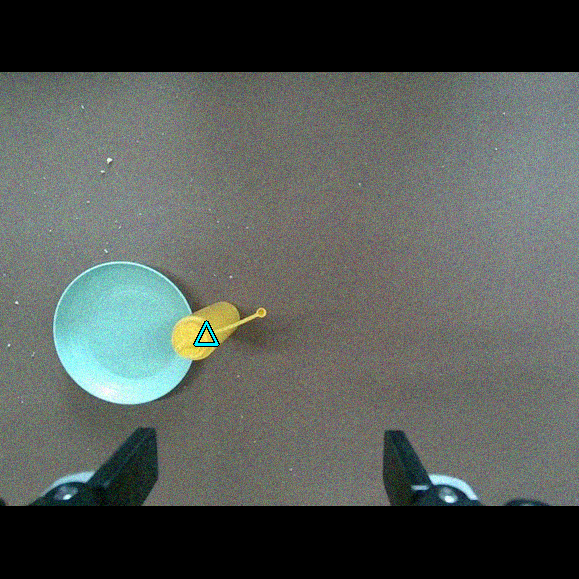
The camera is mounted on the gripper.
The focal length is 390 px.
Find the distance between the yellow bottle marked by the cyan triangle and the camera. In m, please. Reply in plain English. 0.393 m.
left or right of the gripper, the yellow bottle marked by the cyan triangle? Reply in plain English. It's left for the yellow bottle marked by the cyan triangle.
